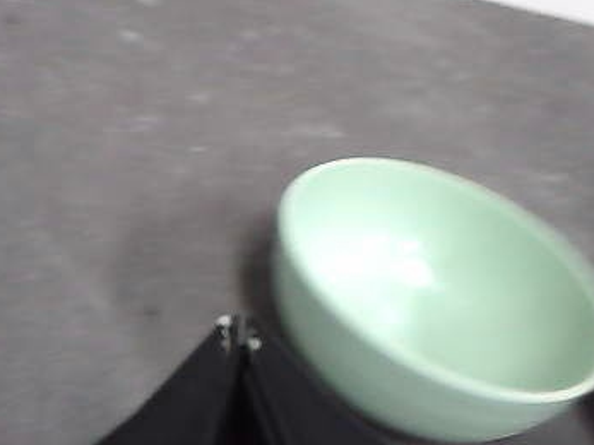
Operator: What's the distance from my viewpoint to the point at (52, 360) (metres)?
Robot: roughly 0.279 meters
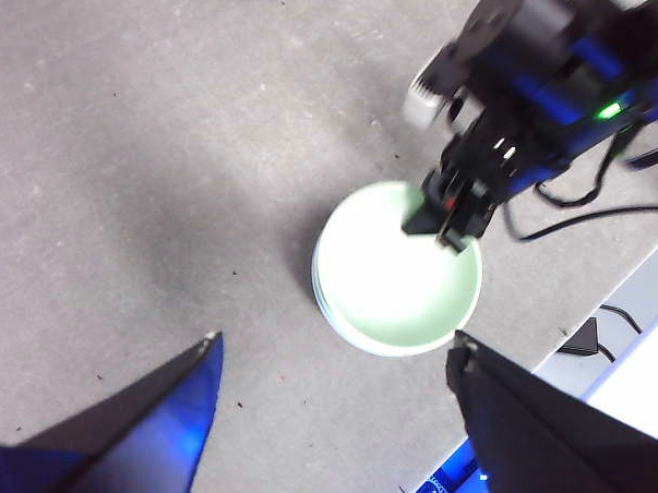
Operator: What's the distance from my viewpoint to the point at (231, 392) (metres)?
Robot: roughly 0.447 meters
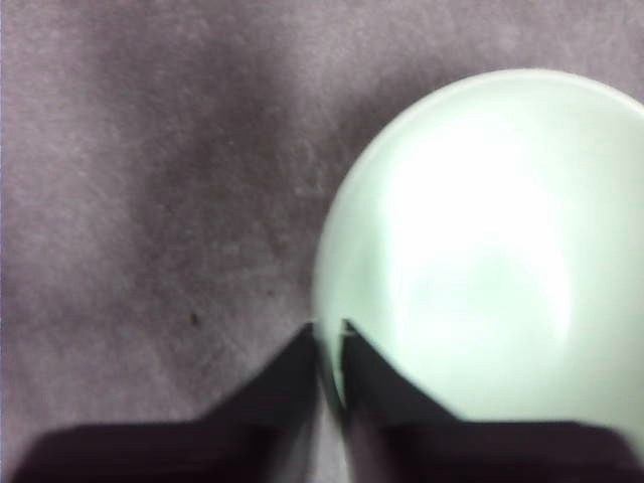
Operator: What's the distance from my viewpoint to the point at (283, 47) (metres)?
Robot: roughly 0.189 meters
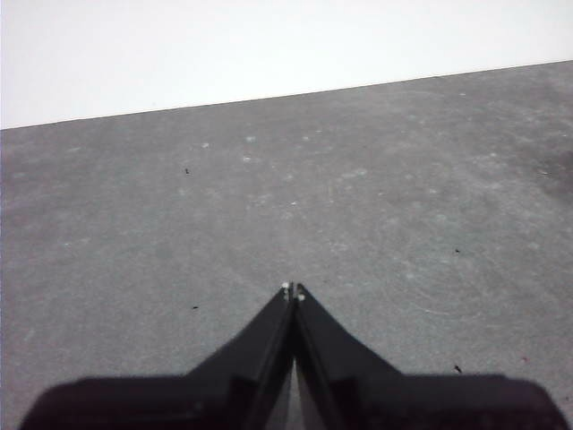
Operator: What's the distance from my viewpoint to the point at (522, 260) (metres)?
Robot: roughly 0.335 meters
